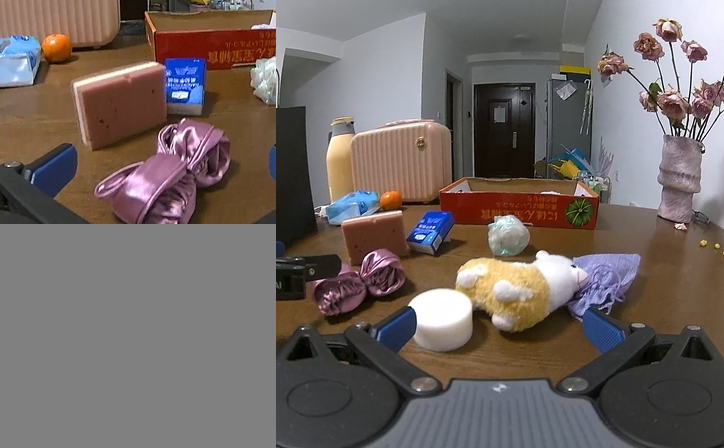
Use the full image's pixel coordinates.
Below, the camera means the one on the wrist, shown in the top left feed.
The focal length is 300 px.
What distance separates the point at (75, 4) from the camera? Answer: 23.7 inches
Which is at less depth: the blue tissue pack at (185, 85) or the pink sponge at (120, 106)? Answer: The pink sponge
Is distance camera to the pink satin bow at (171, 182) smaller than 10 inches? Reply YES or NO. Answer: YES
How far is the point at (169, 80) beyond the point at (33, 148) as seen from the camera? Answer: 2.2 inches
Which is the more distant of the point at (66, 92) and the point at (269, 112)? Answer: The point at (66, 92)
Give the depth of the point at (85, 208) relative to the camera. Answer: 9.4 inches
